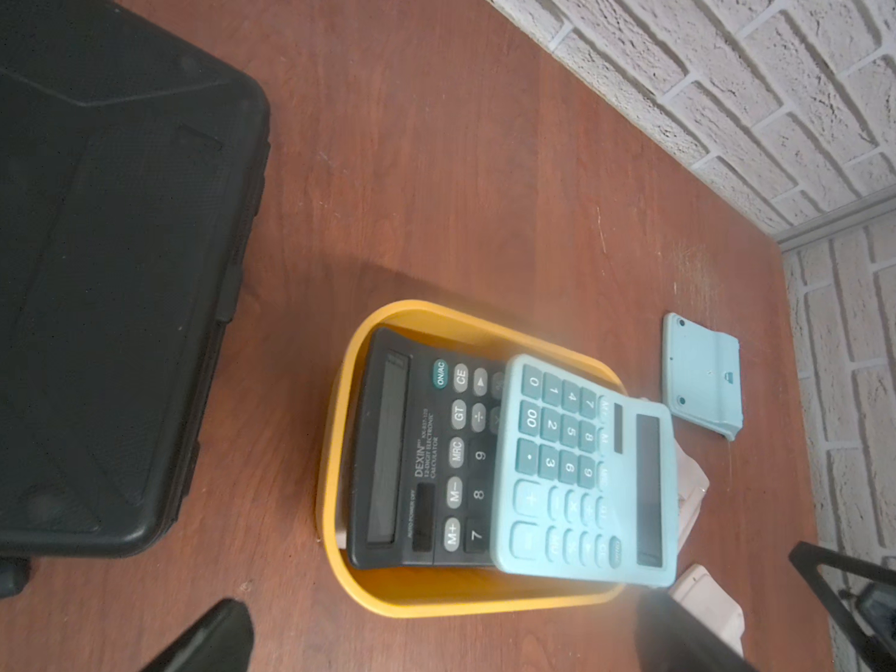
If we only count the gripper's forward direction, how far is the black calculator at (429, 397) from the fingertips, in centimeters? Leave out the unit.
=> 14.7
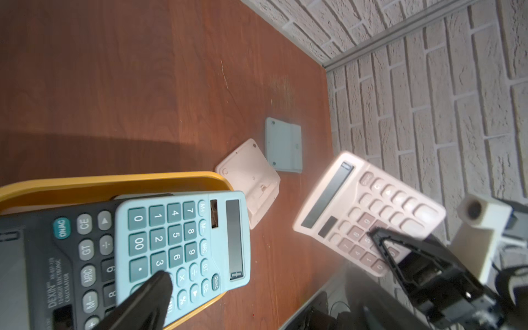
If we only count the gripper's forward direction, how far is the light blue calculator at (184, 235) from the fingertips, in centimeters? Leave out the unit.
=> 8.7
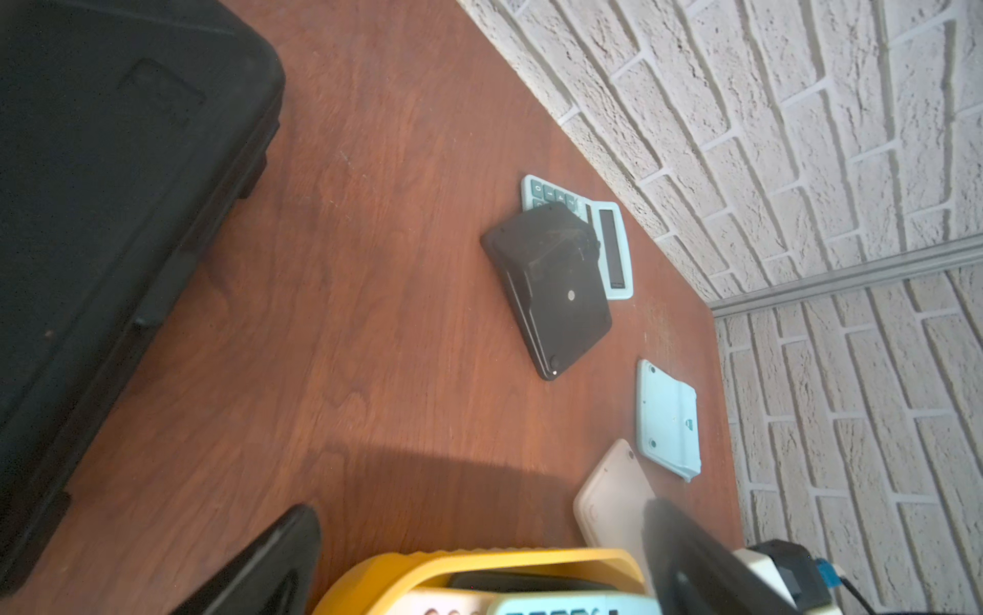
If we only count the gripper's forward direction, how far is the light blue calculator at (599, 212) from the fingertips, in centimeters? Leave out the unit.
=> 36.5
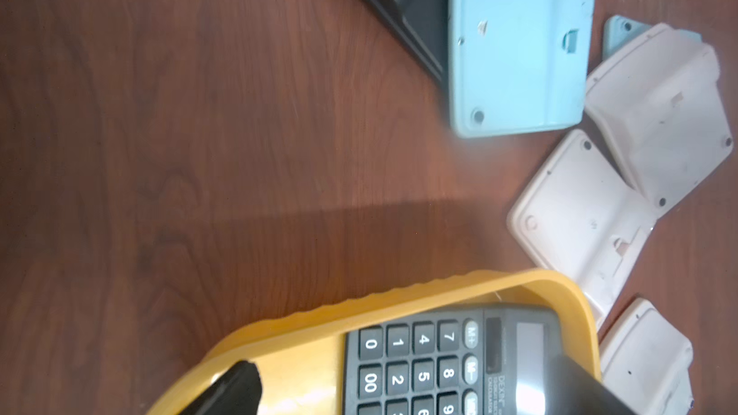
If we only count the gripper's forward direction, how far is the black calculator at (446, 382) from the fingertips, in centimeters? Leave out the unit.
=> 6.0
